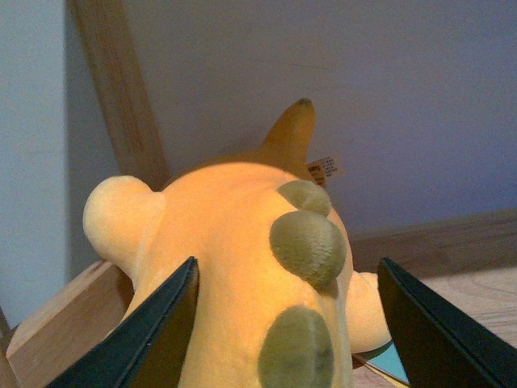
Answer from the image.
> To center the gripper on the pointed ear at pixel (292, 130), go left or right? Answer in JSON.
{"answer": "right"}
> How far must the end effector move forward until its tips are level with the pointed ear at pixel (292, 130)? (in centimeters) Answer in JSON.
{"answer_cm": 21.6}
